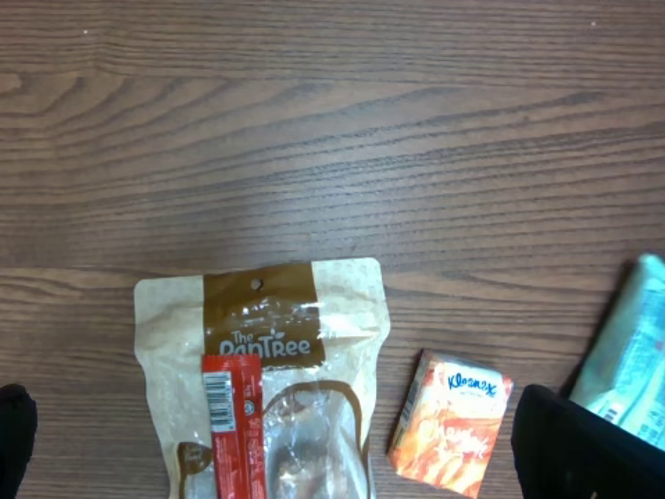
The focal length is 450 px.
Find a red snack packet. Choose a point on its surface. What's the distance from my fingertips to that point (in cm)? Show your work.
Where the fingertips would meet: at (262, 411), depth ≈ 9.5 cm
Red snack packet: at (232, 373), depth ≈ 25.3 cm
Forward = object depth - fingertip depth = 25.3 - 9.5 = 15.8 cm
Right of the fingertips ≈ -1.8 cm
Down from the fingertips ≈ 3.4 cm
Straight-line distance = sqrt(forward^2 + right^2 + down^2) = sqrt(15.8^2 + (-1.8)^2 + 3.4^2) = 16.3 cm
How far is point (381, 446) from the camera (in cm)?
29.0
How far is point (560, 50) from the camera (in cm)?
29.0
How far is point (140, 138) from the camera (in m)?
0.286
